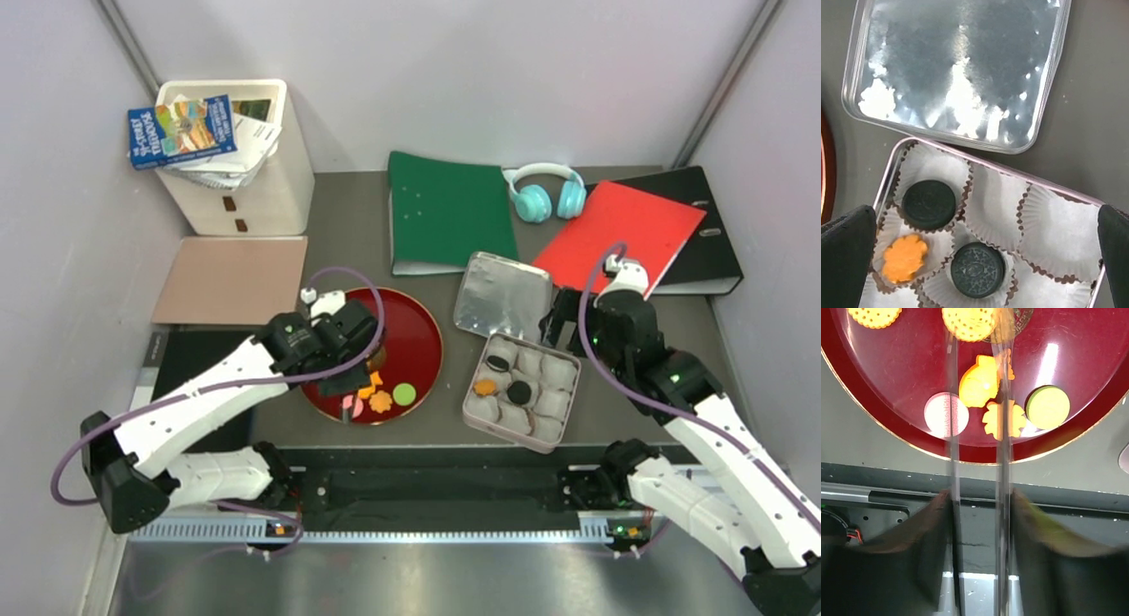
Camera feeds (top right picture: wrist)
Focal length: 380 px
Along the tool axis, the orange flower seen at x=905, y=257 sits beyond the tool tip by 6 cm.
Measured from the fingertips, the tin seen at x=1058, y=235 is 16 cm away.
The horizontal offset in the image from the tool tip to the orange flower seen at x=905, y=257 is 7 cm left.
